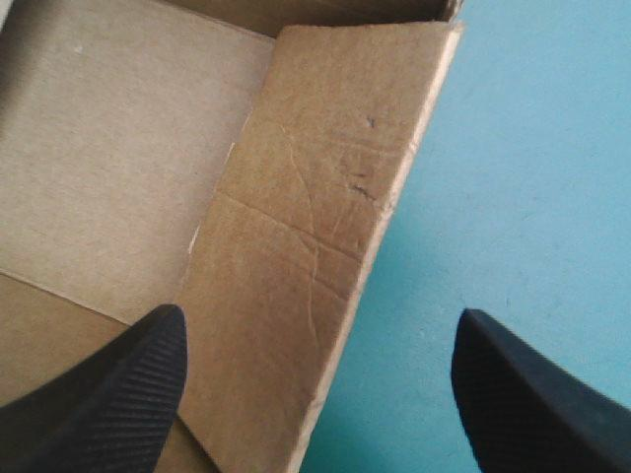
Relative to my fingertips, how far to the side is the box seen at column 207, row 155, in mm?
58 mm to the left or so.

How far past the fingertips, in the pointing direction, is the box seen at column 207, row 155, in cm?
Approx. 14.6 cm.

